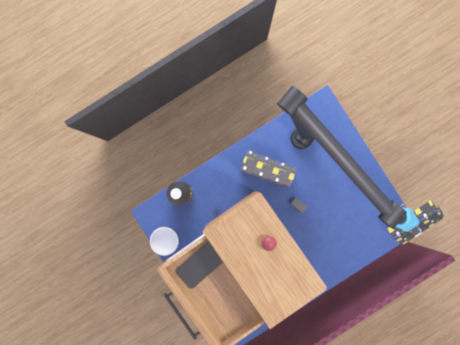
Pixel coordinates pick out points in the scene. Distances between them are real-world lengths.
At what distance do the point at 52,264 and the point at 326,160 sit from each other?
136.4cm

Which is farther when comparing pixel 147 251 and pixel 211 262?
pixel 147 251

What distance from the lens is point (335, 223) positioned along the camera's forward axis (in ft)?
8.46

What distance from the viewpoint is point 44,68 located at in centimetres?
328.1

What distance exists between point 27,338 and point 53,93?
41.81 inches

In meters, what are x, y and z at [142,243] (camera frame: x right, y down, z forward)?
(-0.378, 0.306, 3.267)

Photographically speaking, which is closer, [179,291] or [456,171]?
[179,291]

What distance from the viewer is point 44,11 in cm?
328.6

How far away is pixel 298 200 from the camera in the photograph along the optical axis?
254.2cm

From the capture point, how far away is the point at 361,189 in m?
2.11

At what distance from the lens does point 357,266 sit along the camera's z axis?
2577 mm

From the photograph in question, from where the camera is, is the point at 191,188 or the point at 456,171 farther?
the point at 456,171

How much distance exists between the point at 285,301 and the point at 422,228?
0.53 meters

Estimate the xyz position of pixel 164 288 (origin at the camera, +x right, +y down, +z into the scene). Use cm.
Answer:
(-28.1, 50.1, 326.3)

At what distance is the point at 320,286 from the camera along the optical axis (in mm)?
2152

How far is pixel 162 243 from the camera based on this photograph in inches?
101.37

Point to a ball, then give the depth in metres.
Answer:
(269,244), 2.111 metres

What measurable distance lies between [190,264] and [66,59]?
4.580 ft

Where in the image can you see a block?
(298, 205)
